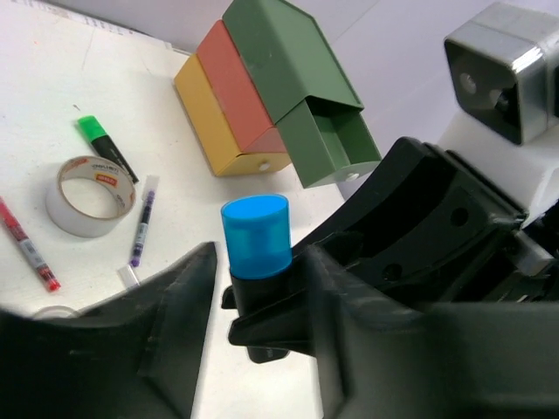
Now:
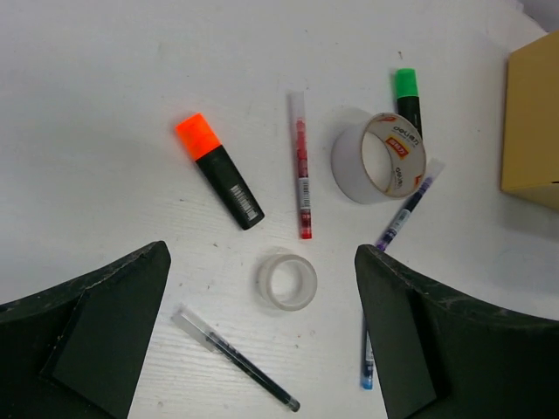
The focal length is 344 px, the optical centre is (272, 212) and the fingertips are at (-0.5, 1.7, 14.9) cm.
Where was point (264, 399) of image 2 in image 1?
out of view
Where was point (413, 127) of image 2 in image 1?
[107, 160]
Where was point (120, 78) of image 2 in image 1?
out of view
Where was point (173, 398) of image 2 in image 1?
out of view
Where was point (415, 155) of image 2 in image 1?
[122, 180]
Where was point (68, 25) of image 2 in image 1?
out of view
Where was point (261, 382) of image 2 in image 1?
out of view
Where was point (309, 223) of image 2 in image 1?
[50, 275]
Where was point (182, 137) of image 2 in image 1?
out of view
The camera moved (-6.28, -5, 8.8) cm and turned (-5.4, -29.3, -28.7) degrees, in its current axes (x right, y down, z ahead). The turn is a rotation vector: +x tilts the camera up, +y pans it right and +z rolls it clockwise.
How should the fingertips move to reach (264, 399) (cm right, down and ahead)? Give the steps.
In image 1: out of view, so can't triangulate
Depth by eye ≈ 30.1 cm
Right of the camera ≈ -0.8 cm
Down from the camera ≈ 16.5 cm
From the fingertips = (right, down, depth) - fingertips = (-0.8, 16.5, 30.1) - (-0.5, 1.7, 14.9) = (-0.3, 14.8, 15.2) cm
Is that point where the fingertips would close? no
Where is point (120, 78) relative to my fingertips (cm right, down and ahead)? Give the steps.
In image 1: out of view, so can't triangulate
Depth by eye ≈ 27.5 cm
Right of the camera ≈ -12.3 cm
Down from the camera ≈ -10.9 cm
From the fingertips = (right, down, depth) - fingertips = (-12.3, -10.9, 27.5) - (-0.5, 1.7, 14.9) = (-11.8, -12.6, 12.6) cm
Is that point where the fingertips would close? no
